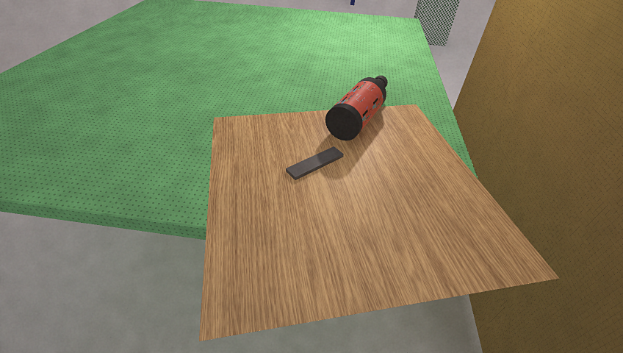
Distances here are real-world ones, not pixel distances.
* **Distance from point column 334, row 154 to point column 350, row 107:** 8.5 cm
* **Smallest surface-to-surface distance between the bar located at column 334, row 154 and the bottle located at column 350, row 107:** 3.2 cm
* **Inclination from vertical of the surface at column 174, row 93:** 90°
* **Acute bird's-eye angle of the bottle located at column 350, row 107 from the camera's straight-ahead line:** 28°
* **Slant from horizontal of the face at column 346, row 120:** 90°
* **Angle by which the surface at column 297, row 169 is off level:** 0°
